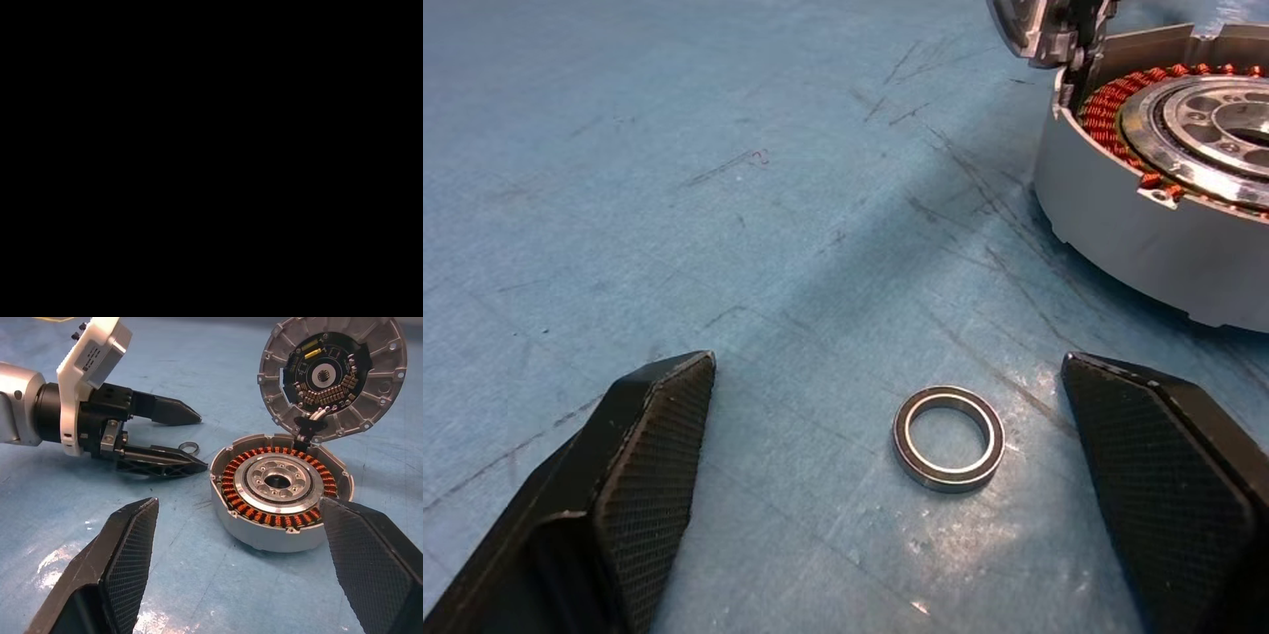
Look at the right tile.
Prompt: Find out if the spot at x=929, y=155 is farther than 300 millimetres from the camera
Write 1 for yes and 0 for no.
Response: 0

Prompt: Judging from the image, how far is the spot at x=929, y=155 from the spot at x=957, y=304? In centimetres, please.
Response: 6.5 centimetres.

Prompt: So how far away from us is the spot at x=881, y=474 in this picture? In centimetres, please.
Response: 9.5 centimetres.

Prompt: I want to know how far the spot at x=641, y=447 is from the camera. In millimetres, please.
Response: 70 millimetres.

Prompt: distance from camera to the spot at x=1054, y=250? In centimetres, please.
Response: 13.3 centimetres.

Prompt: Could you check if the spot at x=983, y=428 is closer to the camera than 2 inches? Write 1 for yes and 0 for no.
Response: 0

